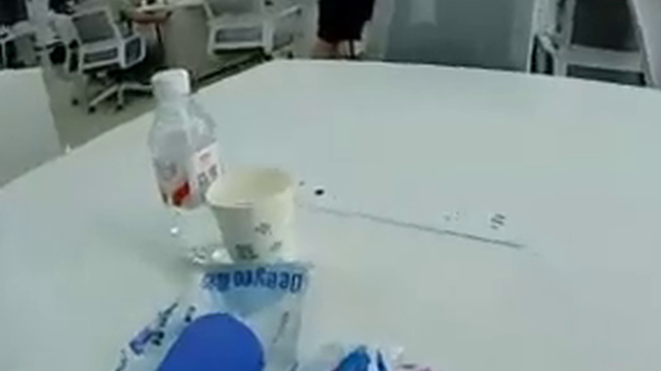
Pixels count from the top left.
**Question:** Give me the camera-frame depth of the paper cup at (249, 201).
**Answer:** Somewhere near 39.9 centimeters.

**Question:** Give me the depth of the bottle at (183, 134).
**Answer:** Somewhere near 40.4 centimeters.

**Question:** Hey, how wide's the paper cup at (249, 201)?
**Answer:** Around 6.2 centimeters across.

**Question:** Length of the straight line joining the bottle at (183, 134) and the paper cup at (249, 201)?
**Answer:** ~8.2 centimeters

